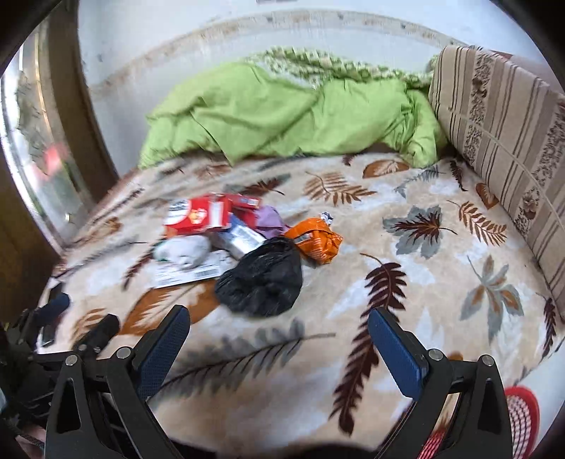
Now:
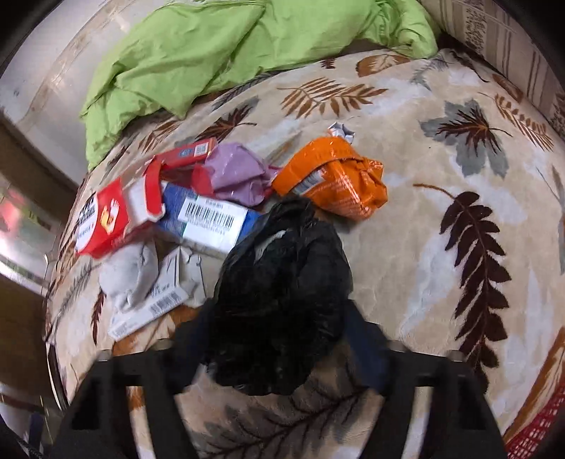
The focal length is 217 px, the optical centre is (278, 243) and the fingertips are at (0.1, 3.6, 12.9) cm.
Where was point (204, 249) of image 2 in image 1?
[237, 255]
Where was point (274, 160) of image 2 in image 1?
[288, 221]
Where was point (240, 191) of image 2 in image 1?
[267, 231]
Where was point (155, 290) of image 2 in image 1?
[202, 265]
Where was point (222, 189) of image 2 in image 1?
[260, 227]
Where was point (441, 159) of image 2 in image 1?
[385, 242]
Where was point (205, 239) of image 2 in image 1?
[243, 248]
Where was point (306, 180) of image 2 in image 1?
[301, 236]
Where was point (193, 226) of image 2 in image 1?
[238, 240]
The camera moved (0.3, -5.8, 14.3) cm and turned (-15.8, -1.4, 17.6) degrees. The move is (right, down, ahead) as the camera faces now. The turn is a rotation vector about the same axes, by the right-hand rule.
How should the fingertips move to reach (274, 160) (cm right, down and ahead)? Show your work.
Match in image 1: (288, 221)
Lens distortion: small
Without the rotation = (288, 221) rotated by (15.8, 1.4, -17.6) degrees = (277, 155)
Disparity in y = 155 - 160 = -5 px, too small to triangulate
Estimated depth: about 21.8 cm
Right of the camera: about -0.5 cm
Down from the camera: about -8.8 cm
From the fingertips = (right, down, depth) - fingertips = (-0.5, -8.8, 21.8) - (0.1, 3.6, 12.9) = (-0.6, -12.4, 8.9) cm
Between the fingers? no
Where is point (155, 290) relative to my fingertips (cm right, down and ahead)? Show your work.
Match in image 1: (202, 265)
Lens distortion: noticeable, but triangulation still works here
Without the rotation = (202, 265) rotated by (15.8, 1.4, -17.6) degrees = (209, 227)
Disparity in y = 227 - 290 = -63 px
Pixels from centre = 227 - 243 = -16 px
Depth = (focal length * move down - pixels from centre * move ahead) / disparity = (217 * (-5.8) - (-16) * 14.3) / (-63) = (-1258.6 - (-228.8)) / (-63) = -1029.8 / (-63) = 16.3 cm
Right of the camera: about -10.7 cm
Down from the camera: about 4.1 cm
From the fingertips = (right, down, depth) - fingertips = (-10.7, 4.1, 16.3) - (0.1, 3.6, 12.9) = (-10.8, 0.5, 3.4) cm
Between the fingers? no
